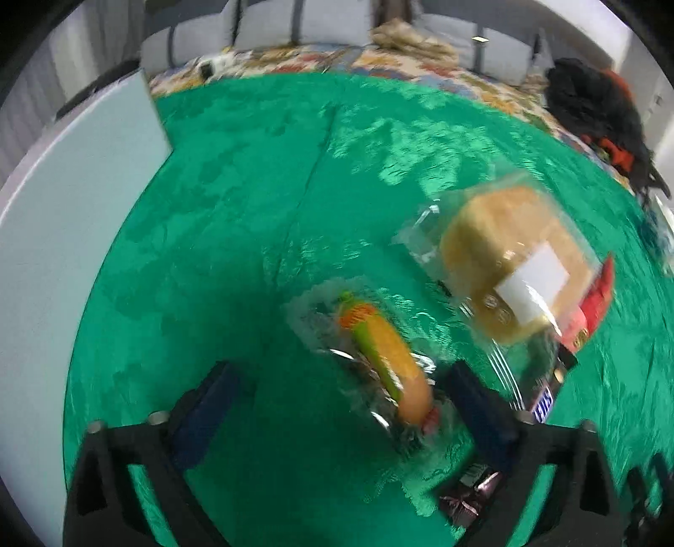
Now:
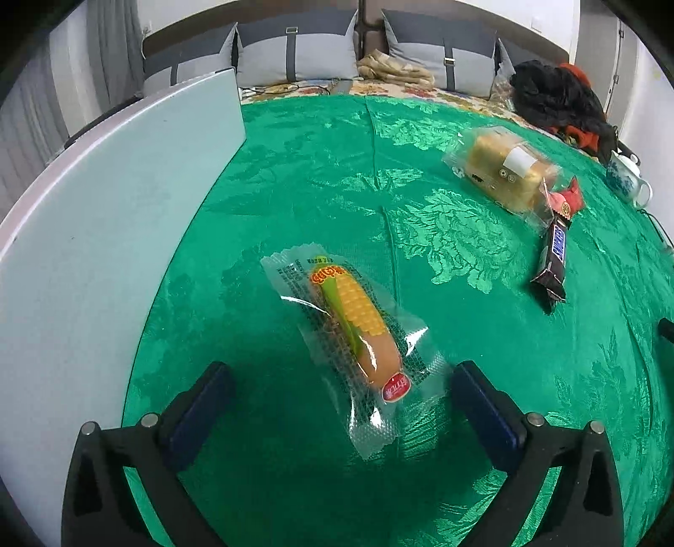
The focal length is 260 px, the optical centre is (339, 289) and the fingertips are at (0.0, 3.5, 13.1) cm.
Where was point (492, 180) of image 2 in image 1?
[468, 301]
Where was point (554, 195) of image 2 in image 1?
[572, 316]
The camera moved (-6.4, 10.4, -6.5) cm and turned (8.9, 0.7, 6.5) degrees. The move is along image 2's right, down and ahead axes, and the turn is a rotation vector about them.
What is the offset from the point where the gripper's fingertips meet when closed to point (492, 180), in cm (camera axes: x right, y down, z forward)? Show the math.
In image 1: (468, 301)
Lens distortion: too large to triangulate
Depth ≈ 17.2 cm
Right of the camera ≈ 12.4 cm
Down from the camera ≈ -8.8 cm
Offset = (right, down, depth) - fingertips = (12.4, -8.8, 17.2) - (0.0, 3.5, 13.1) = (12.4, -12.3, 4.1) cm
Between the fingers? no
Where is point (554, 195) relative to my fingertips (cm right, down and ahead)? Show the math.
In image 1: (572, 316)
Lens distortion: too large to triangulate
Depth ≈ 16.7 cm
Right of the camera ≈ 19.8 cm
Down from the camera ≈ -8.7 cm
Offset = (right, down, depth) - fingertips = (19.8, -8.7, 16.7) - (0.0, 3.5, 13.1) = (19.8, -12.2, 3.6) cm
Between the fingers? no
